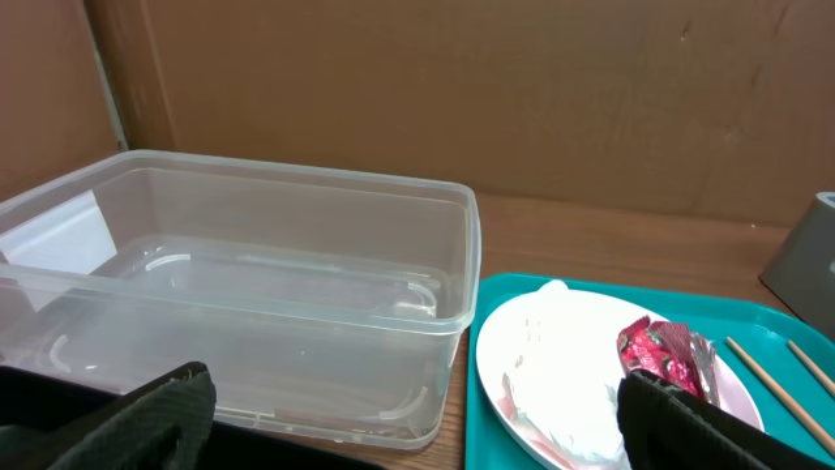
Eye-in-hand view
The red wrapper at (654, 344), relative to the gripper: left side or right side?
Easy: right.
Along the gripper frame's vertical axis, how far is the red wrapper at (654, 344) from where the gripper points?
It's 13.4 cm down in the gripper's frame.
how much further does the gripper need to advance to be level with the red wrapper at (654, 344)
17.2 cm.
